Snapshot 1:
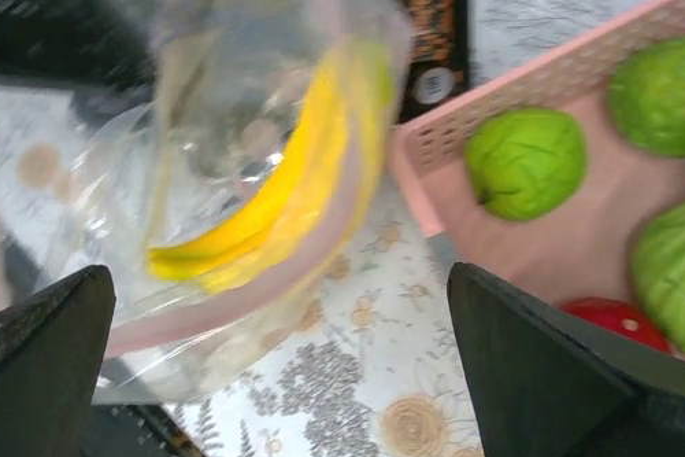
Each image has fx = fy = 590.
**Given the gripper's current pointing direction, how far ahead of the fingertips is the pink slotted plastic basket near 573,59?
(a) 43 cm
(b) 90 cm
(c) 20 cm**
(c)

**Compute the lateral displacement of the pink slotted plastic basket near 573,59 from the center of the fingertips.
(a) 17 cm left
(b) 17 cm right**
(b)

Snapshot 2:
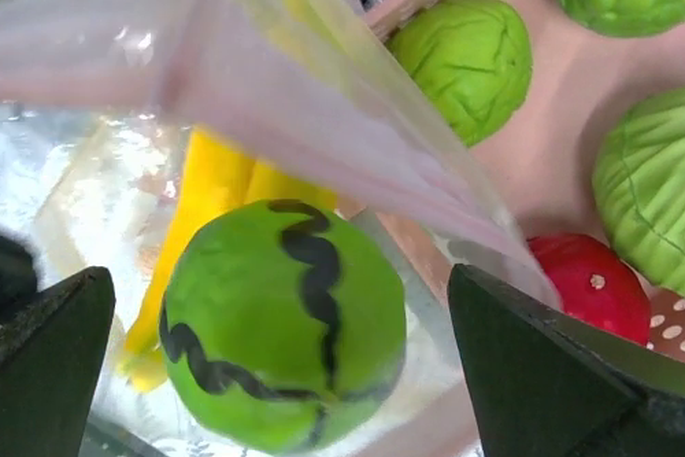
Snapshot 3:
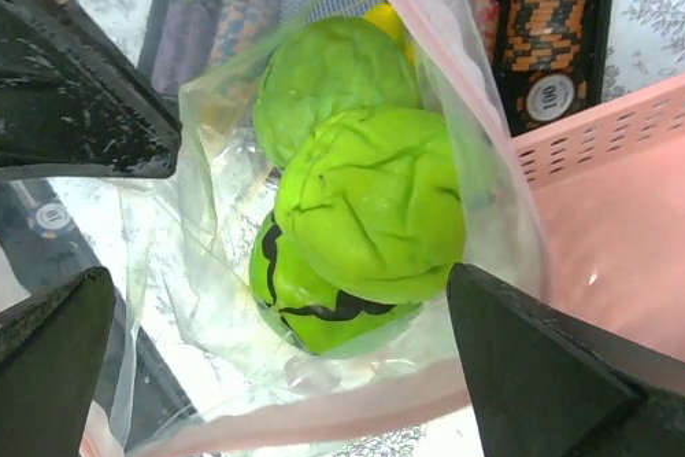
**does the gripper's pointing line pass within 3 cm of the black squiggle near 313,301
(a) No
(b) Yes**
(a)

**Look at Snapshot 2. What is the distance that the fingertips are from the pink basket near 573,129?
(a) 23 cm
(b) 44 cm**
(a)

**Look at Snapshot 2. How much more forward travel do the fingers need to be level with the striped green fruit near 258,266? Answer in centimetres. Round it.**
1 cm

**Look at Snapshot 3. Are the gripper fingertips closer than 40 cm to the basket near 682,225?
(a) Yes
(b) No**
(a)

